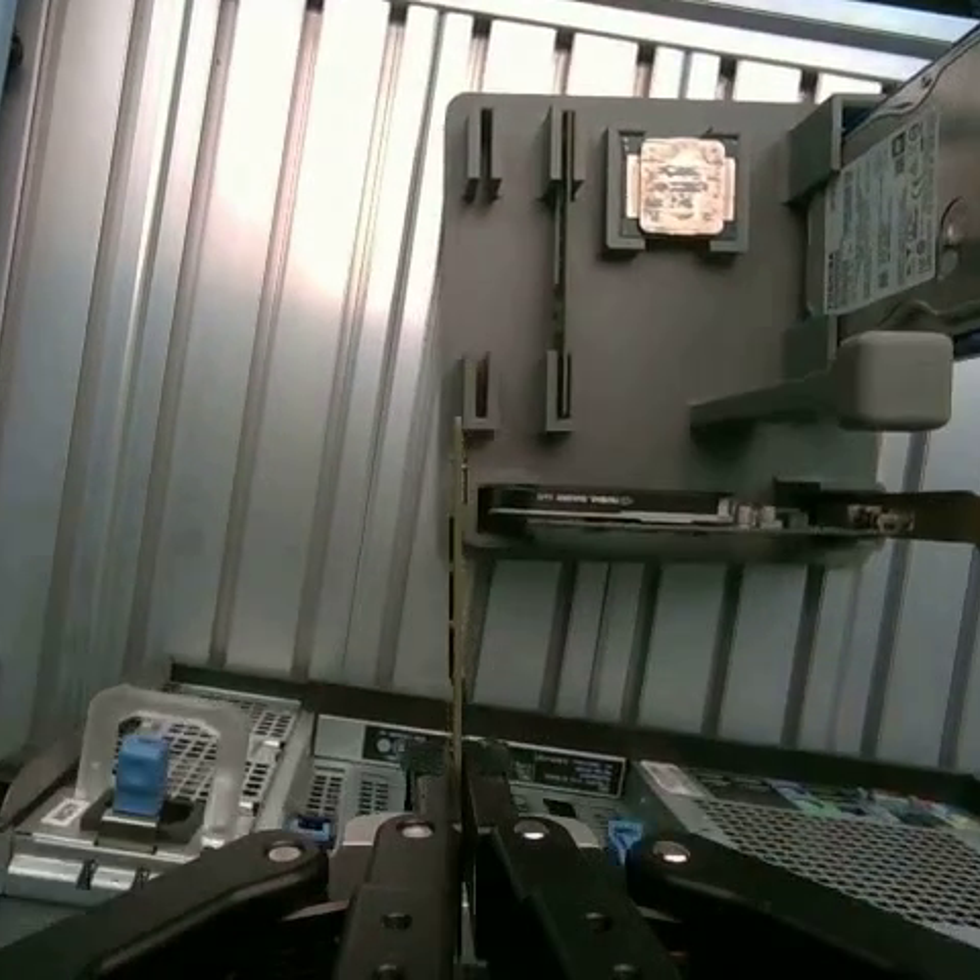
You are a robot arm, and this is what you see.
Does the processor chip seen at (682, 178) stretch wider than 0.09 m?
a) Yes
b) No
b

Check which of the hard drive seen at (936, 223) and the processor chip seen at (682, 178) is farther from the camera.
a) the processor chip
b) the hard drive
a

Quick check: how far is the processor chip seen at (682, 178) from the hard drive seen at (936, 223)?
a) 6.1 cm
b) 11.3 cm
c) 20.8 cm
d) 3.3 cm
b

